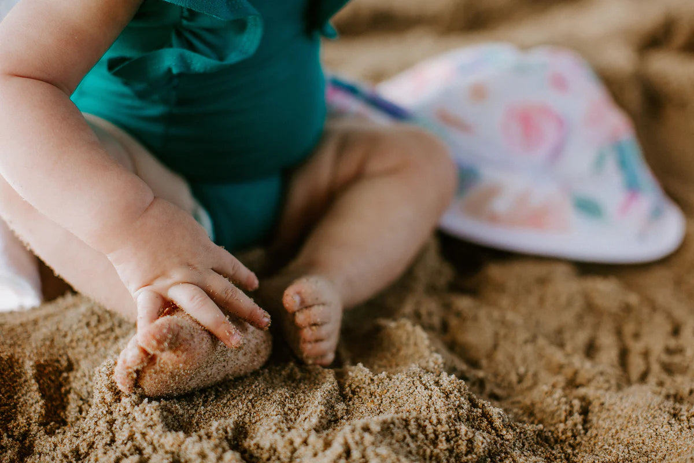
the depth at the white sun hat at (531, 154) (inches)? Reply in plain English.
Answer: 23.6 inches.
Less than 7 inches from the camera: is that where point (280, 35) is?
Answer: no
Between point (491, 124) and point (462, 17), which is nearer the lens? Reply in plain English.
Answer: Point (491, 124), it seems.
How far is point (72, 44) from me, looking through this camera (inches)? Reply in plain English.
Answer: Maybe 14.1 inches.
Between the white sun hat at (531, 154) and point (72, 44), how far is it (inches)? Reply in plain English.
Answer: Close to 13.5 inches.
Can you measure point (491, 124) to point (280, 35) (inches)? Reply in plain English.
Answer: ~8.6 inches
